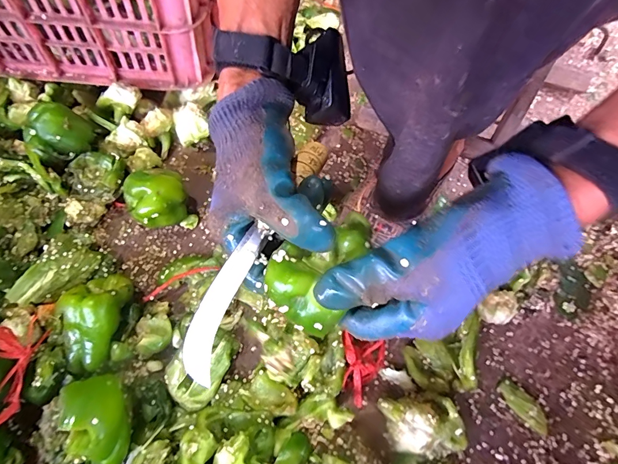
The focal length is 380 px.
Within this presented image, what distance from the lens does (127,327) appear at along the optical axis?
1.300 feet

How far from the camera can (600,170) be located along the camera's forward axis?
0.21 metres

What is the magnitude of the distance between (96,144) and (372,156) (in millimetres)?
378

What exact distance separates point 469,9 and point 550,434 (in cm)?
44.4

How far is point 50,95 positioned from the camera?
0.50 metres

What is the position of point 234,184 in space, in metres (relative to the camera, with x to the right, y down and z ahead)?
(-0.050, -0.032, 0.246)

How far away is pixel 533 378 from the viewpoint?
16.87 inches

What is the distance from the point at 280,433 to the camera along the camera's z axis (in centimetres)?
36.9

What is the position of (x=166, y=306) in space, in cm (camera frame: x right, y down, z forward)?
(-16.5, 8.6, 42.1)

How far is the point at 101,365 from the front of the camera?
37.4 cm

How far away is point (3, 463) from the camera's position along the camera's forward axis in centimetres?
33.3

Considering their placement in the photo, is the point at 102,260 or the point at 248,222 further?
the point at 102,260

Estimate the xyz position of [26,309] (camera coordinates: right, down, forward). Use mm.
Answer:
(-305, 84, 379)

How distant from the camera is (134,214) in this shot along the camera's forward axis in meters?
0.43

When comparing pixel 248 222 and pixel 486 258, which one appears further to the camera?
pixel 248 222

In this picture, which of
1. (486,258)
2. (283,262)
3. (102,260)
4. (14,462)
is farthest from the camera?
(102,260)

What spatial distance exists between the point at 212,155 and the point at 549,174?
1.390ft

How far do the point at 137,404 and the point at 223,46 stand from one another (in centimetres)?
35.1

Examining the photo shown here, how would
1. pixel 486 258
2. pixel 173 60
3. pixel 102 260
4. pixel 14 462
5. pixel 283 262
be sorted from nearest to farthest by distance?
1. pixel 486 258
2. pixel 283 262
3. pixel 14 462
4. pixel 102 260
5. pixel 173 60

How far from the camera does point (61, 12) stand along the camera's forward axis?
42.9 centimetres

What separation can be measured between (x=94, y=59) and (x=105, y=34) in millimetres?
54

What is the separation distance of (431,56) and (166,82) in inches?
19.19
